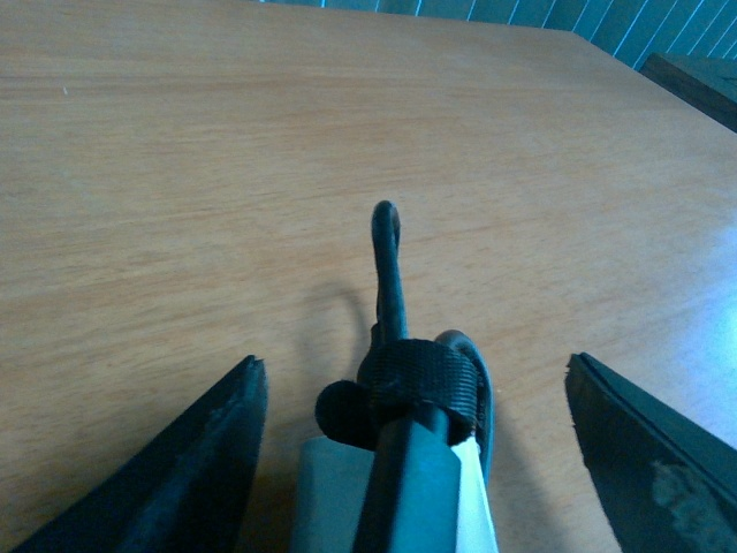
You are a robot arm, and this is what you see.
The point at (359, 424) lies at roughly 86 mm from the camera.
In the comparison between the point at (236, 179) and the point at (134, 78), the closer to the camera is the point at (236, 179).
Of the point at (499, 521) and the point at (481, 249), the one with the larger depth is the point at (481, 249).
